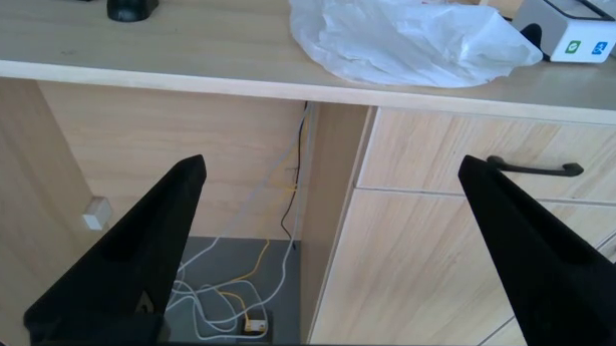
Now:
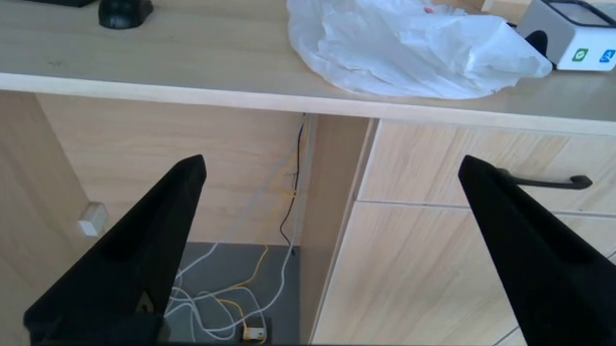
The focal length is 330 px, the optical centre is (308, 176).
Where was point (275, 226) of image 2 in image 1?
[276, 220]
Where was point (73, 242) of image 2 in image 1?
[78, 236]
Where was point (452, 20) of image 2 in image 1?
[446, 10]
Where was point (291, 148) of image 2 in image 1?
[292, 143]
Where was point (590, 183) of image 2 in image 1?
[581, 170]
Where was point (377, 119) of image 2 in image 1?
[376, 107]
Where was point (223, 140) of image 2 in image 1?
[225, 135]
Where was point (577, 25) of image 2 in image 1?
[570, 18]
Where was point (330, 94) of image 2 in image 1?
[331, 83]
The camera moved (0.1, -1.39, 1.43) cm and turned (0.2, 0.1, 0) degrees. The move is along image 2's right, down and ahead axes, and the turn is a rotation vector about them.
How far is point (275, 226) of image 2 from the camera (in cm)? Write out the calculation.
Same point in image 1: (276, 220)
Lens distortion: small
Without the rotation = (276, 220) rotated by (-0.2, -0.1, 0) degrees = (275, 221)
Parallax in y = 221 − 226 = -5 px, too small to triangulate
Depth by eye ≈ 117.4 cm
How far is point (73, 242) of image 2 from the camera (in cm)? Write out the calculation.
Same point in image 1: (78, 236)
Lens distortion: small
Without the rotation = (78, 236) rotated by (-0.2, -0.1, 0) degrees = (77, 237)
Parallax in y = 237 − 242 = -5 px, too small to triangulate
Depth by eye ≈ 100.5 cm
